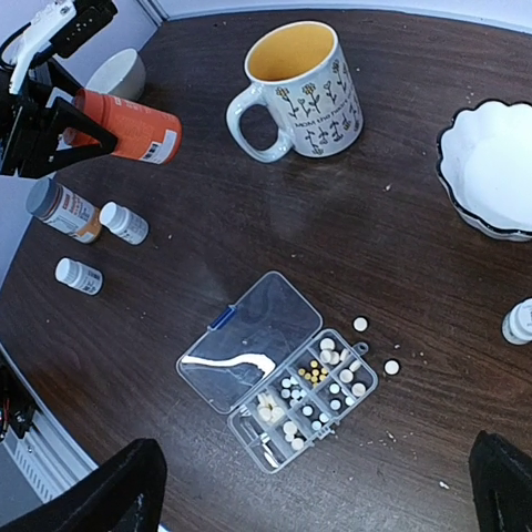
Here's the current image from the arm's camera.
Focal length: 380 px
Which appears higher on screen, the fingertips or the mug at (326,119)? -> The mug at (326,119).
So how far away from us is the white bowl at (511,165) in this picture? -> 0.311 metres.
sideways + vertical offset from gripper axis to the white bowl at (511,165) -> 0.185 metres right / 0.046 metres up.
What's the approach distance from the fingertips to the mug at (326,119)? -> 0.292 metres.
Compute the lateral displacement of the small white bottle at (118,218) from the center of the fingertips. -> 0.222 metres left.
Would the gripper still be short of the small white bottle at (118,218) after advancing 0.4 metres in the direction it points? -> No.
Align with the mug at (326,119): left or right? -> Right.
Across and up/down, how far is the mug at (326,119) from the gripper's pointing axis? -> 0.011 metres right / 0.076 metres up.
